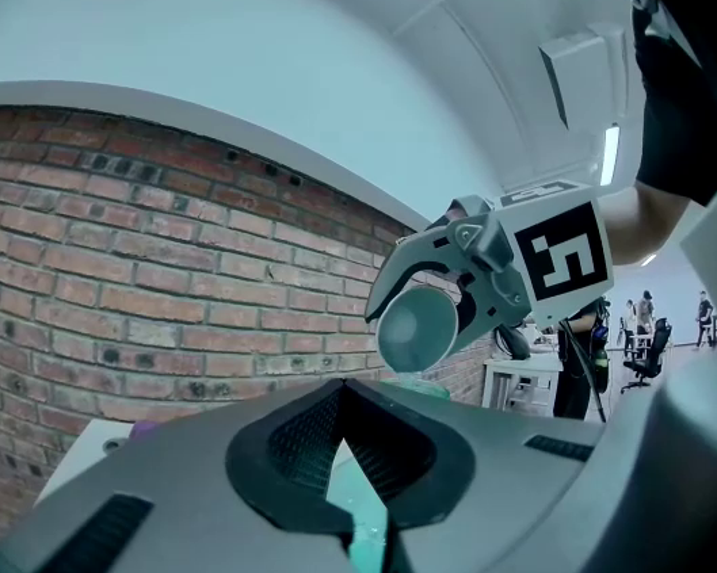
What's the camera depth reading for the spot at column 381, row 218? 79.4 centimeters.
What's the camera depth reading for the spot at column 438, row 165? 90.9 centimeters.
What's the camera depth reading for the spot at column 481, row 190? 143.8 centimeters.
What's the camera depth reading for the spot at column 439, row 384? 101.3 centimeters.
What's the camera depth reading for the spot at column 212, row 207? 40.2 centimeters.
What's the camera depth reading for the spot at column 449, row 358? 109.2 centimeters.
